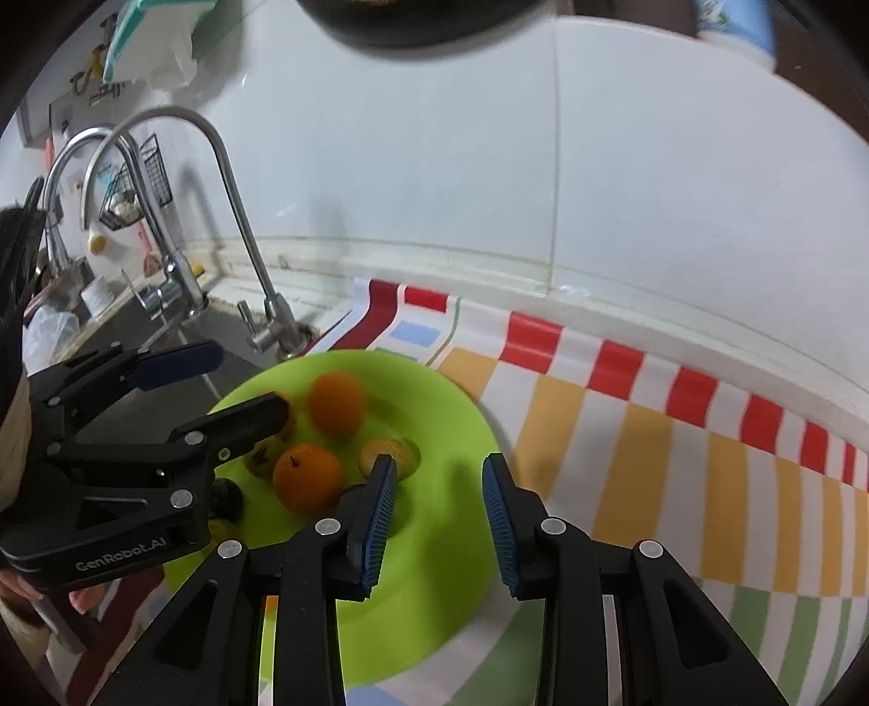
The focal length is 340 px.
A gripper closing on the orange needs an opening of about 4 cm.
Given the striped mat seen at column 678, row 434 and the dark fruit, the farther one from the lens is the striped mat.
The distance between the lens and the lime-green plate is 20 cm.
Looking through the camera, the orange is about 19 cm away.
